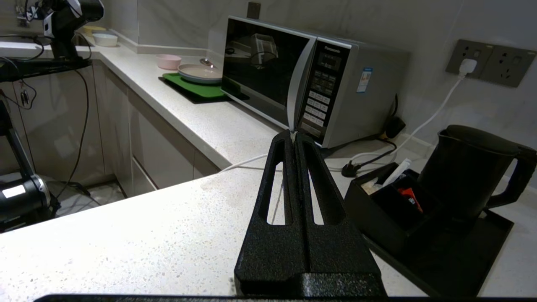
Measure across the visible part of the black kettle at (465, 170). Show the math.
Real span ≈ 18.4 cm
Edge pixels: (431, 155), (519, 195)
Apparent span = √((519 − 431)² + (195 − 155)²) = 97 px
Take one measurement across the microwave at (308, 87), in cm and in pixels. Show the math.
Real span ≈ 56.2 cm
Edge pixels: (223, 69), (392, 105)
Apparent span = √((392 − 223)² + (105 − 69)²) = 173 px
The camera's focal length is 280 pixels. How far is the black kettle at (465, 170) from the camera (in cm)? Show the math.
Distance = focal length × real span / apparent span = 280 × 18.4 / 97 = 53.1 cm
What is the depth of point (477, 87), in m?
0.732
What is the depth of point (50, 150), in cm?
136.2
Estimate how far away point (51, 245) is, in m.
0.360
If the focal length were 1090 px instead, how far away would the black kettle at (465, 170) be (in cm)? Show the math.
Distance = focal length × real span / apparent span = 1090 × 18.4 / 97 = 206.8 cm
